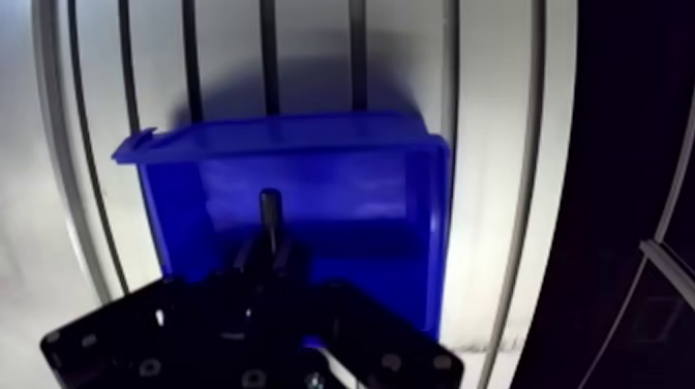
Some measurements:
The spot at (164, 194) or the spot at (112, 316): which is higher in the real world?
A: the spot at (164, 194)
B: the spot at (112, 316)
B
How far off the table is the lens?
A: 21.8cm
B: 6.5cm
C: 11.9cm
A
